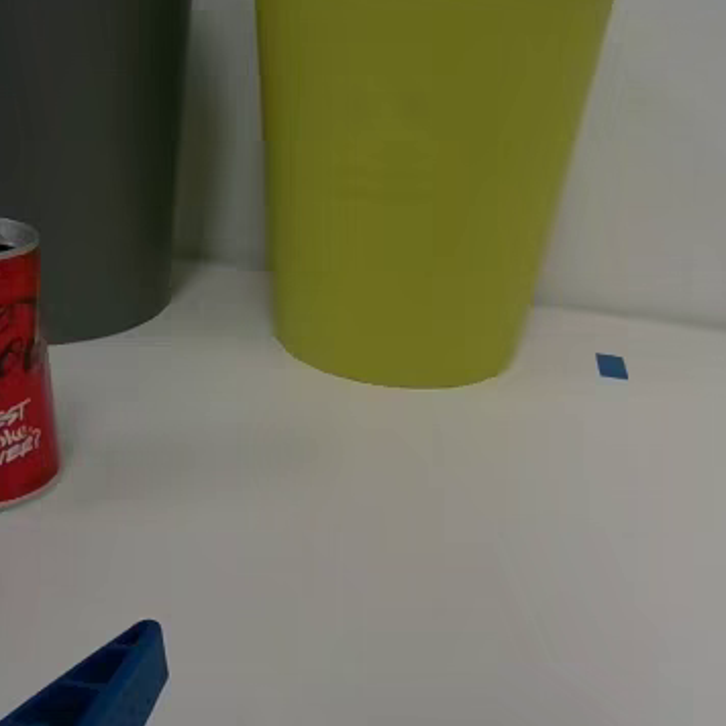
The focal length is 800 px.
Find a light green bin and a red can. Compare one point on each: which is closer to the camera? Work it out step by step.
Light green bin: at (419, 147), depth ≈ 39.3 cm
Red can: at (11, 364), depth ≈ 29.1 cm
Compare the depths: 29.1 < 39.3
Closer: red can
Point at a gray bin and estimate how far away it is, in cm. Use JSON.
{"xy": [74, 98], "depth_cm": 39.6}
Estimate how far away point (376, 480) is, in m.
0.373
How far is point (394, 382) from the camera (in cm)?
46.1
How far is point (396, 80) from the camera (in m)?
0.375
